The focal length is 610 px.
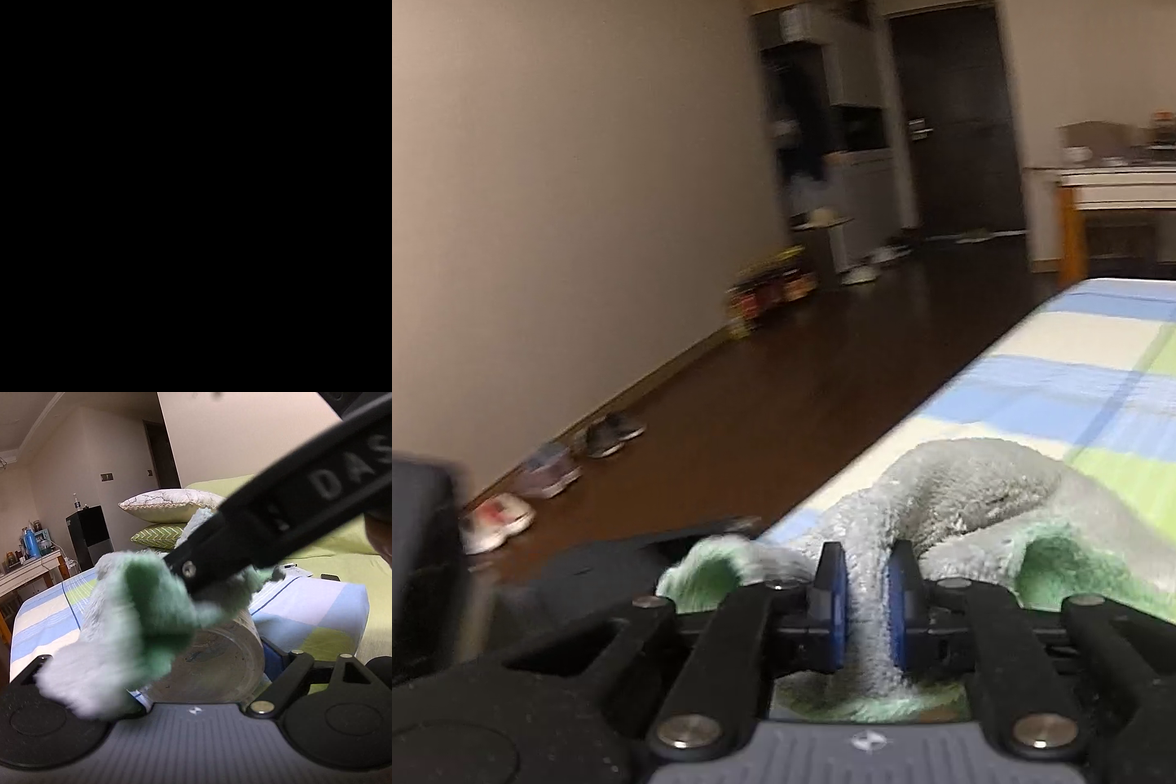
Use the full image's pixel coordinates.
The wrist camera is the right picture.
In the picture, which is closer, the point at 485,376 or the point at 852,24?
the point at 485,376

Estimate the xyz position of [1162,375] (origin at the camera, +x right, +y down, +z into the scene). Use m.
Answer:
(0.326, -0.017, 0.453)

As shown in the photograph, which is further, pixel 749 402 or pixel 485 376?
pixel 749 402

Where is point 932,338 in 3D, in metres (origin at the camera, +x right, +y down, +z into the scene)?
(0.668, -0.246, 2.701)

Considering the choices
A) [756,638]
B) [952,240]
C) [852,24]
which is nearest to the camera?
[756,638]

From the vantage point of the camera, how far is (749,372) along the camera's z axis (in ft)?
9.154

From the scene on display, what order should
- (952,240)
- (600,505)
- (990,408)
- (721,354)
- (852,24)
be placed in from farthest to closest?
(952,240), (852,24), (721,354), (600,505), (990,408)

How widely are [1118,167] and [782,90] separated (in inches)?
105.95

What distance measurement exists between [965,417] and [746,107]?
361.3 cm

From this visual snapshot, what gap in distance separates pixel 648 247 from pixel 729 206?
772 mm

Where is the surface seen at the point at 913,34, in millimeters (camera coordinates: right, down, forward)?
(1000, -3092, 4485)

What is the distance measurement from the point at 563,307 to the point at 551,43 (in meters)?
1.189

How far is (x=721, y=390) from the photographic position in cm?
265.1

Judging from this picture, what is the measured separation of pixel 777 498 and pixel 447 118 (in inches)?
72.06

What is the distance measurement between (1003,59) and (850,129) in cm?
144.3

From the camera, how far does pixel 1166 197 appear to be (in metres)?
1.865

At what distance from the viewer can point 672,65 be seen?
2.929 metres

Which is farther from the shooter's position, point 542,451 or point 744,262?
point 744,262

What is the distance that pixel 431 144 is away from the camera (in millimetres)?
1809

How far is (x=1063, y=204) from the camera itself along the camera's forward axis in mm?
2066

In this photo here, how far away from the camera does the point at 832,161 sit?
409.3cm

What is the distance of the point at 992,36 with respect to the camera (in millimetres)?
4152

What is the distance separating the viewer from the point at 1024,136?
131.31 inches
